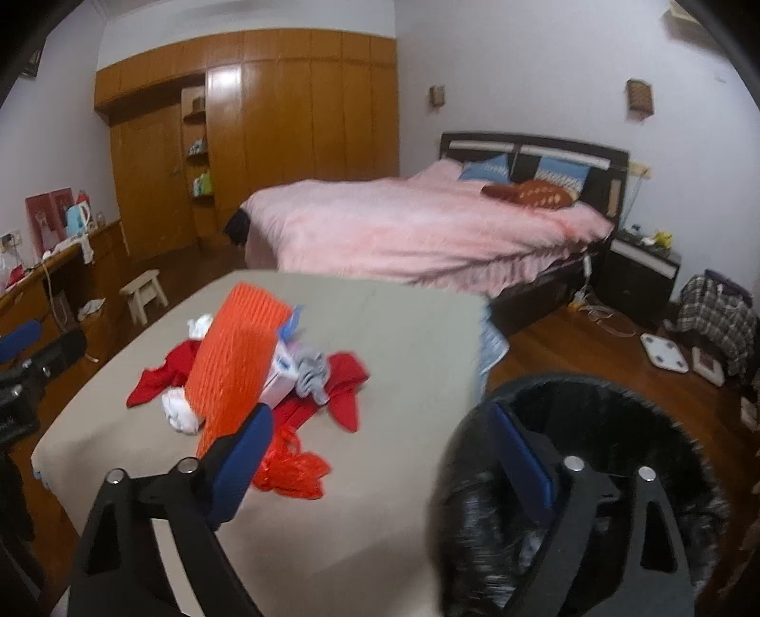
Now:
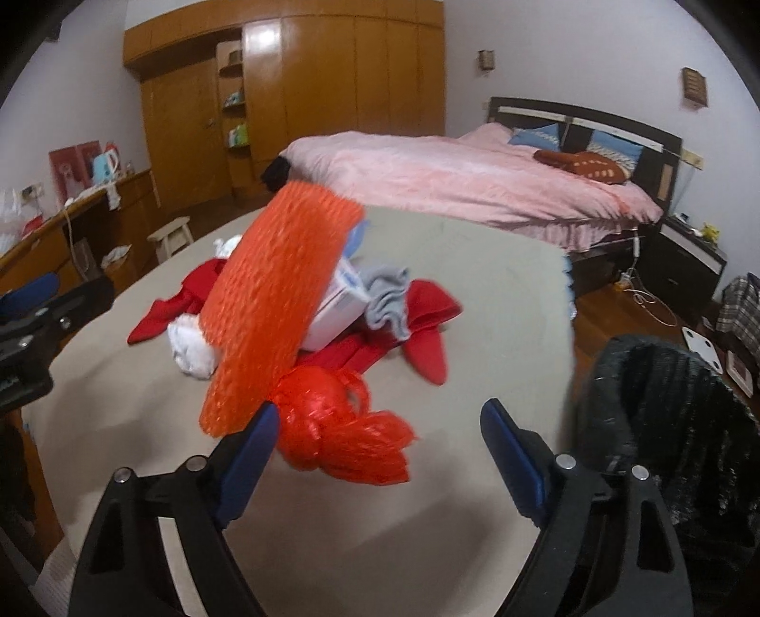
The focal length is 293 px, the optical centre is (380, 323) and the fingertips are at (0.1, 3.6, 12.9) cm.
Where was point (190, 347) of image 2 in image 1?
[180, 412]
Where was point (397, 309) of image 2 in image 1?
[317, 382]
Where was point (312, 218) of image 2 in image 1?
[255, 320]
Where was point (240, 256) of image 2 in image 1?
[209, 348]
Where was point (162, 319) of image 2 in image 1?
[153, 387]
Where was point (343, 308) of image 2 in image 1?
[280, 385]
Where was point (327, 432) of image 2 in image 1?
[271, 466]
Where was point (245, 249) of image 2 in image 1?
[212, 343]
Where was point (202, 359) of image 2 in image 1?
[190, 421]
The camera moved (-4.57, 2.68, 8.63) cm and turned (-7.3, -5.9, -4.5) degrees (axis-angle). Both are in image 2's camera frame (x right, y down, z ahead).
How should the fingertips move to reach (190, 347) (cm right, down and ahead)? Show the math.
Match in image 1: (180, 412)
Lens distortion: too large to triangulate
Depth by eye ≈ 17.9 cm
Right of the camera ≈ -13.7 cm
Down from the camera ≈ 1.7 cm
Offset = (right, down, depth) − fingertips = (-13.7, 1.7, 17.9) − (0.1, 3.6, 12.9) = (-13.8, -1.9, 5.0) cm
If I closed now, would that point be between the fingertips? no
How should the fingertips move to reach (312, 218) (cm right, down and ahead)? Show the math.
Match in image 1: (255, 320)
Lens distortion: too large to triangulate
Depth by eye ≈ 13.7 cm
Right of the camera ≈ -3.4 cm
Down from the camera ≈ -5.3 cm
Offset = (right, down, depth) − fingertips = (-3.4, -5.3, 13.7) − (0.1, 3.6, 12.9) = (-3.5, -8.9, 0.8) cm
If I closed now, would that point be between the fingertips? no
